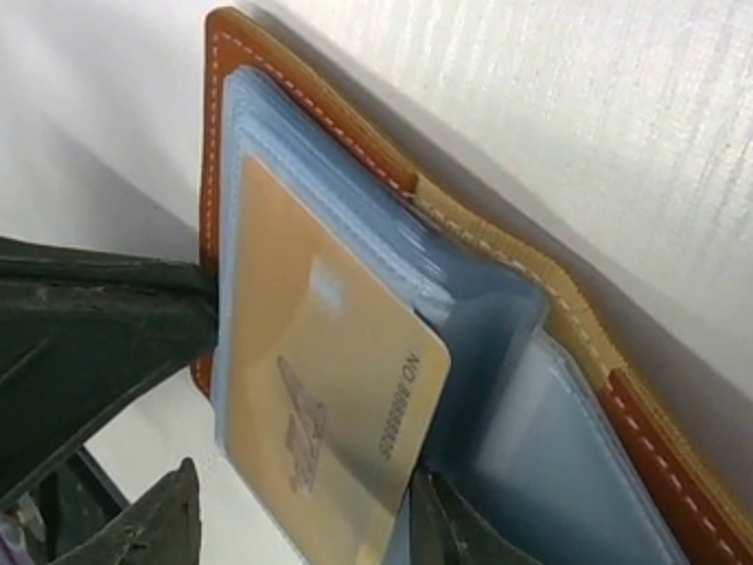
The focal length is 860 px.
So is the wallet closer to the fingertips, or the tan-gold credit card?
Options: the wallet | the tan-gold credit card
the tan-gold credit card

